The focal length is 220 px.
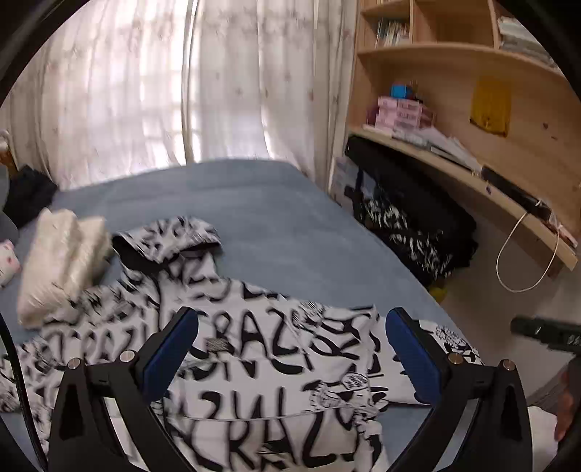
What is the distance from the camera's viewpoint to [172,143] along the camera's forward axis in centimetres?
101.1

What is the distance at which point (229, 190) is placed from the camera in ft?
2.685

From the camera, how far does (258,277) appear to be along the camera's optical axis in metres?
0.475

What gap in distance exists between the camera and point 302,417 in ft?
0.783

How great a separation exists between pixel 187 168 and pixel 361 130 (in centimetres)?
89.8

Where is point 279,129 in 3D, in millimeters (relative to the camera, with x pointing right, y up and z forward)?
(-54, 643, 1119)

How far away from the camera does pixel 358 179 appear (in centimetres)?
110.5

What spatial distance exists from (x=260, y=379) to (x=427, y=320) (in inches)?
13.75

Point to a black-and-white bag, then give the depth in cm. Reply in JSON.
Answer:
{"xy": [410, 225], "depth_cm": 79.1}

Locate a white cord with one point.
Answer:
(515,291)

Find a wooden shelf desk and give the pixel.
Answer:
[470, 178]

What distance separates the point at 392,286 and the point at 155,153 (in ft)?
4.150

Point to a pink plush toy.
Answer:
[7, 261]

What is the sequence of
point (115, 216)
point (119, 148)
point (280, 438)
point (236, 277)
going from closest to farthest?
point (280, 438) → point (236, 277) → point (115, 216) → point (119, 148)

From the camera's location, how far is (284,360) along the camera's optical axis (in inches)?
12.60

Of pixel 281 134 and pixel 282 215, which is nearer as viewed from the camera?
pixel 282 215

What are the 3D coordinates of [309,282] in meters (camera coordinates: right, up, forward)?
(0.043, -0.076, 0.467)

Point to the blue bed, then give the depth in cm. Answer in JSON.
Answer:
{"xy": [276, 232], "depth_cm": 61.1}

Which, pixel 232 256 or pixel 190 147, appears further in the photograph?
pixel 190 147

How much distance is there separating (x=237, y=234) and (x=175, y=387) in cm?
41.8

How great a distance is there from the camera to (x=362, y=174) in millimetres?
1065

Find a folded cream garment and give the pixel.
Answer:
(62, 261)

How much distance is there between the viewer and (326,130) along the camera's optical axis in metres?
1.090
